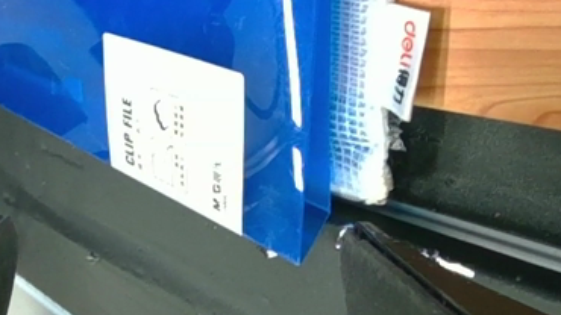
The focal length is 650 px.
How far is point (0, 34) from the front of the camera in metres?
0.298

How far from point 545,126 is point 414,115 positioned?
32 millimetres

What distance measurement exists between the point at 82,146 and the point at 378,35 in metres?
0.155

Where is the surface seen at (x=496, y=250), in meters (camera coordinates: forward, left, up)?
(0.168, -0.051, -0.023)

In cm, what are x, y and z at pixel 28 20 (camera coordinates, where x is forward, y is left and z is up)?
(27.4, 11.1, 6.1)

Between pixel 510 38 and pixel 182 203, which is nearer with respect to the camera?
pixel 510 38

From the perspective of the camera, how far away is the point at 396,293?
0.379 feet

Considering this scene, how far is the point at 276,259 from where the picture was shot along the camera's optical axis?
222 millimetres

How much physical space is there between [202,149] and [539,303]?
0.105 metres

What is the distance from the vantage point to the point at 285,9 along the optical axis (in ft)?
0.570

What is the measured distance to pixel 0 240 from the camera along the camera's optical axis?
13.4cm

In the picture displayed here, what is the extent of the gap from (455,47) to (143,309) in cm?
19.8

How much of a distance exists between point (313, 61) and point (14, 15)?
0.173 metres

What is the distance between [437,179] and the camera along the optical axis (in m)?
0.173

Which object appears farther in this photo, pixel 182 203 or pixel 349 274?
pixel 182 203

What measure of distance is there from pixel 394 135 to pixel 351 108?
13 millimetres

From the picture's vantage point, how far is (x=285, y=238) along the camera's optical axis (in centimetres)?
20.2

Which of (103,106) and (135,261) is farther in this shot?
(135,261)

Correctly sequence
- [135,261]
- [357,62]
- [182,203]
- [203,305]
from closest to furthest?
[357,62] → [182,203] → [203,305] → [135,261]

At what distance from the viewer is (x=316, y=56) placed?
0.565 feet

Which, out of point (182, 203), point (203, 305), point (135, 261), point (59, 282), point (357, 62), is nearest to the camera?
point (357, 62)

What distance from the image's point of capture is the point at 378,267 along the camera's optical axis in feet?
0.410

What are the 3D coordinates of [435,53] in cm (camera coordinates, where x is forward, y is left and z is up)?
(15.8, -3.5, 2.4)
